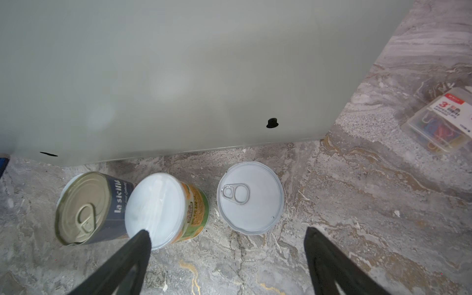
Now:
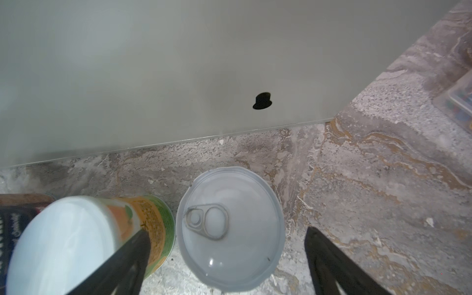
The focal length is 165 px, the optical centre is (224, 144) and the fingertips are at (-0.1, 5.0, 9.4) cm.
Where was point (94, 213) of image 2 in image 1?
[174, 181]
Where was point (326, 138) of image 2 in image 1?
[320, 150]
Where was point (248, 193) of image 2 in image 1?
[263, 178]
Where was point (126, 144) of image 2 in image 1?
[179, 149]
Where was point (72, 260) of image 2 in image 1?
[162, 206]
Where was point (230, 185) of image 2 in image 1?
[252, 173]
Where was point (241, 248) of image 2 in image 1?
[256, 210]
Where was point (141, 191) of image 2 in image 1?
[185, 183]
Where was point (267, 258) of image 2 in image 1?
[272, 217]
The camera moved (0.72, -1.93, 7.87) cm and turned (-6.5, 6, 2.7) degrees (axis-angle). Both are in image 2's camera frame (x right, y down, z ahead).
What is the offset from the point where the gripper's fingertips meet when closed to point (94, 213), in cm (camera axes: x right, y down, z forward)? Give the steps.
Match in image 1: (174, 181)
Lens distortion: small
Without the rotation = (174, 181) rotated by (6.5, -6, -2.7) degrees = (157, 165)
Shift in x = 157 − 94 = 63 px
Pixels from centre = 157 − 224 = -67 px
Depth = (focal length × move right − pixels from centre × move ahead) / shift = (165 × 0.72 − (-67) × 7.87) / 63 = (118.8 − (-527.29)) / 63 = 646.09 / 63 = 10.3 cm
Right of the camera ≈ -8.1 cm
Down from the camera ≈ 4.0 cm
From the fingertips = (right, down, depth) − fingertips = (-8.1, 4.0, 10.3) − (-0.1, 5.0, 9.4) = (-8.0, -1.0, 0.9) cm
Between the fingers? no
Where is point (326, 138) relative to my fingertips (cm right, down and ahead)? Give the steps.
Match in image 1: (320, 150)
Lens distortion: small
Without the rotation = (320, 150) rotated by (6.5, -6, -2.7) degrees = (298, 127)
Shift in x = 298 − 326 = -28 px
Pixels from centre = 298 − 224 = 74 px
Depth = (focal length × move right − pixels from centre × move ahead) / shift = (165 × 0.72 − 74 × 7.87) / (-28) = (118.8 − 582.38) / (-28) = -463.58 / (-28) = 16.6 cm
Right of the camera = (x − centre x) × depth / focal length = (326 − 224) × 16.6 / 165 = 10.3 cm
Down from the camera = (y − centre y) × depth / focal length = (138 − 144) × 16.6 / 165 = -0.6 cm
From the fingertips = (right, down, depth) − fingertips = (10.3, -0.6, 16.6) − (-0.1, 5.0, 9.4) = (10.4, -5.6, 7.2) cm
Between the fingers? no
